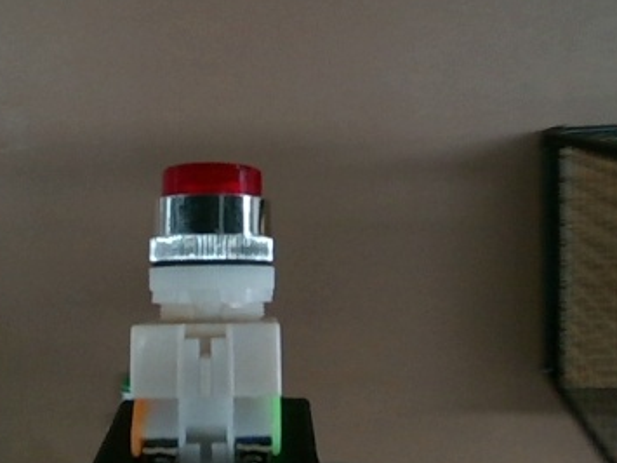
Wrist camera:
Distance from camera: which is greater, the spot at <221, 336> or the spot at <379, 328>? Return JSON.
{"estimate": "spot at <379, 328>"}
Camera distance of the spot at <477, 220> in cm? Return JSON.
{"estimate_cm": 42.6}
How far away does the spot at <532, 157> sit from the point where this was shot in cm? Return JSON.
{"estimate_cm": 41.6}
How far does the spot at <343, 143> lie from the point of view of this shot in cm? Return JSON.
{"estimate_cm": 42.1}
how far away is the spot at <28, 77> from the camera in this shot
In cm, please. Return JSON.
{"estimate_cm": 42.5}
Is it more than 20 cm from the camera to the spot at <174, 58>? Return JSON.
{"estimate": true}
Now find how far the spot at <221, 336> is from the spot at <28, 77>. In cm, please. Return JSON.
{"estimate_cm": 35.0}
